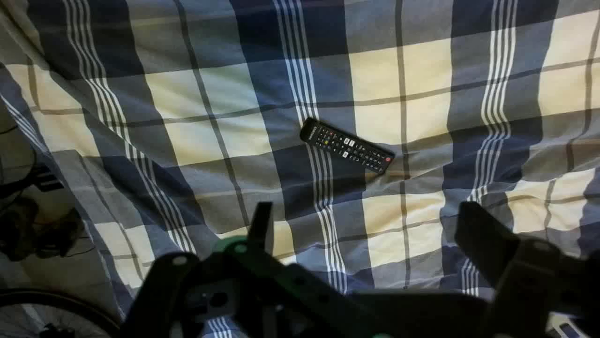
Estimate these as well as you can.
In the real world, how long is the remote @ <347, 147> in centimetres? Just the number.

16.9

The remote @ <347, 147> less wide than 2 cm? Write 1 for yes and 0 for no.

0

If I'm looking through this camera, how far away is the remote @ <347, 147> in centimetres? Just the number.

60.2

